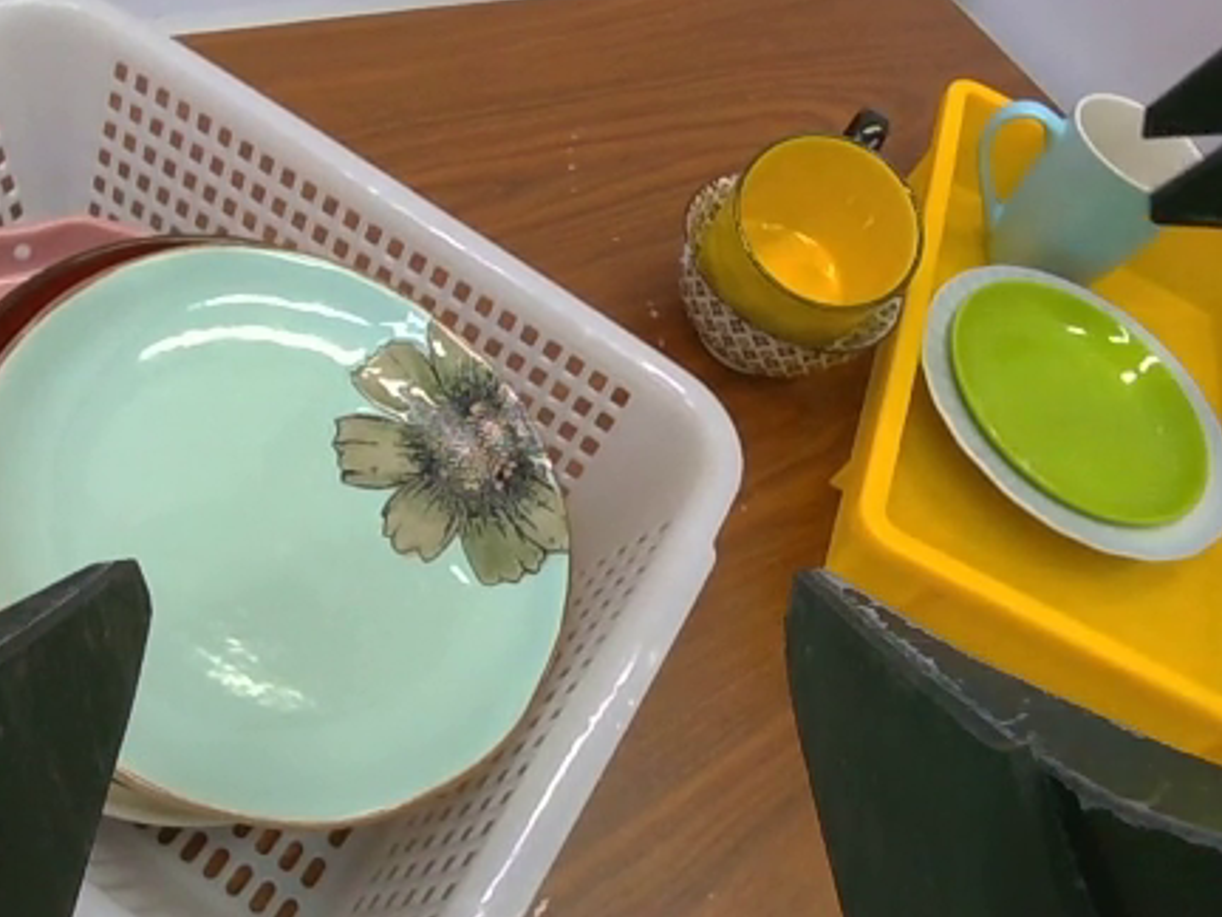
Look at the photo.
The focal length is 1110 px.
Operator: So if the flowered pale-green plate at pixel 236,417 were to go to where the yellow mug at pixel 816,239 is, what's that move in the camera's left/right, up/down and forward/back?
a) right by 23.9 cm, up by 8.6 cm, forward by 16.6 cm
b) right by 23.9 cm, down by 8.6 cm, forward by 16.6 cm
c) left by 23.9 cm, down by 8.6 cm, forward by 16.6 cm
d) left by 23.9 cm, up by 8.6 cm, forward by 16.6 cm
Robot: a) right by 23.9 cm, up by 8.6 cm, forward by 16.6 cm
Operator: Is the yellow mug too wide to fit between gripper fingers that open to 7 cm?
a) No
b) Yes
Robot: b) Yes
